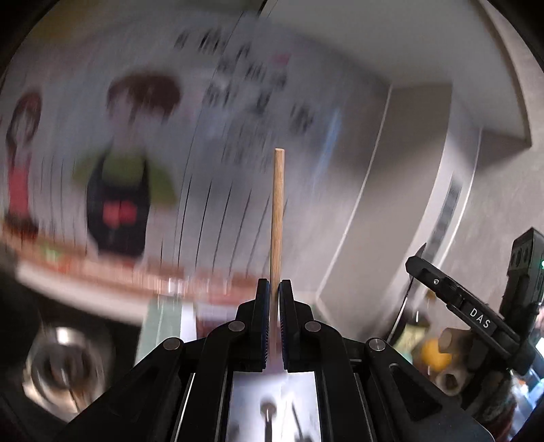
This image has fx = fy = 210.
1. Find the depth of pixel column 111, row 256. Give it in cm. A rough figure will do.
37 centimeters
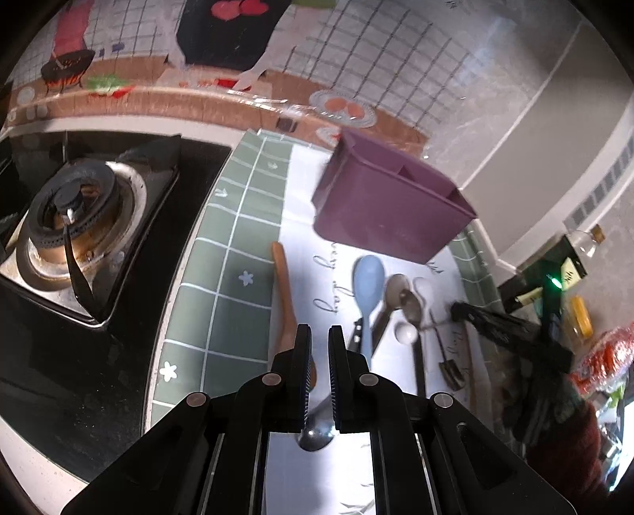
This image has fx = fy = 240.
2. Find the depth of pixel column 252, row 288. Give it in cm. A rough figure will do.
21 centimeters
